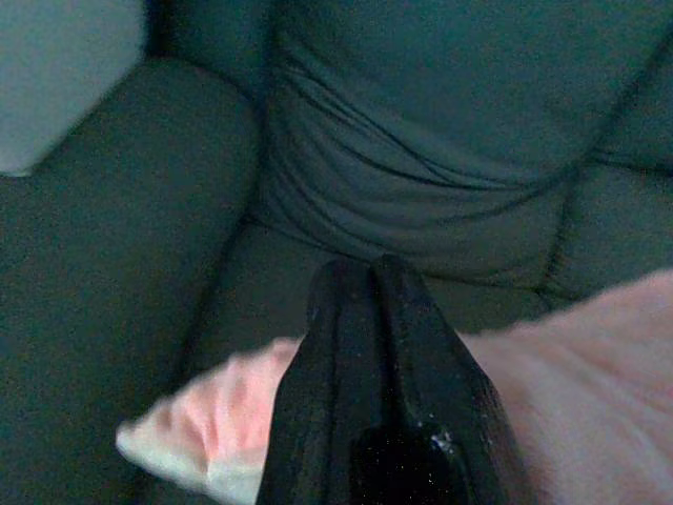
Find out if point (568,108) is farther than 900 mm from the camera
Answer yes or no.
no
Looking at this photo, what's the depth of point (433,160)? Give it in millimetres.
approx. 576 mm
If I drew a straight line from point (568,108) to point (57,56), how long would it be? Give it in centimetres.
approx. 58.7 cm
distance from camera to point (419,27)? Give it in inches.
approx. 19.6 in
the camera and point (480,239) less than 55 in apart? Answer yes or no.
yes
